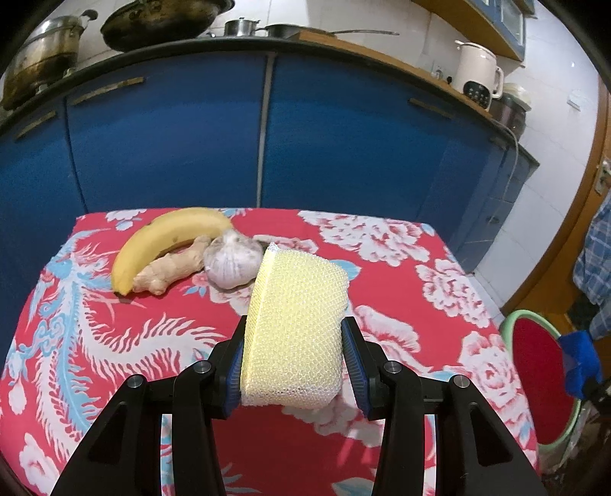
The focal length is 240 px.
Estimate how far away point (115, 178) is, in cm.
31.9
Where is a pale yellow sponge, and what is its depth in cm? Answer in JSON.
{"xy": [291, 362], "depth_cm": 9.6}
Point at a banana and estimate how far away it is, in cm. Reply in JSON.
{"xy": [172, 229], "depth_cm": 21.2}
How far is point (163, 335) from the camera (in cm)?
15.7
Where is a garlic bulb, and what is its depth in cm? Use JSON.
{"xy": [234, 257], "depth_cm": 18.7}
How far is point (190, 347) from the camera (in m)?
0.155
